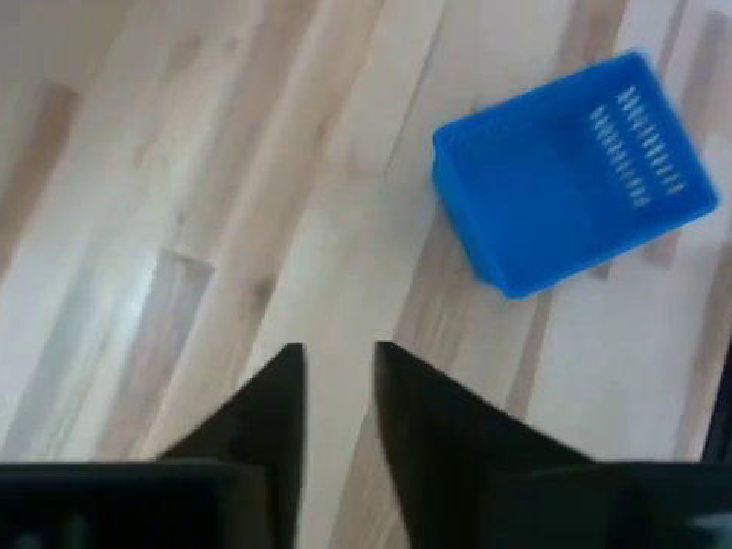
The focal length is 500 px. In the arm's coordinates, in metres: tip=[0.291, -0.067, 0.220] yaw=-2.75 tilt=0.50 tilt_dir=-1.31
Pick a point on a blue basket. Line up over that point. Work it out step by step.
Blue basket: pixel (571, 177)
Spot straight below the gripper: (285, 357)
Error right in the picture ≈ 0.215 m
Error up in the picture ≈ 0.132 m
Picture right, in the arm's axes = (cos(yaw), sin(yaw)) = (cos(-2.75), sin(-2.75)) = (-0.924, -0.382)
Picture up, in the arm's axes = (-sin(yaw), cos(yaw)) = (0.382, -0.924)
Move = error right × picture right + error up × picture up = 0.215 × (-0.924, -0.382) + 0.132 × (0.382, -0.924) = (-0.148, -0.204) m
Goal = tip + move = (0.291, -0.067) + (-0.148, -0.204) = (0.143, -0.271) m
Distance to move = √((-0.148)² + (-0.204)²) = 0.252 m
Lined up already (within 0.02 m)? 0.252 ≥ 0.02, so no
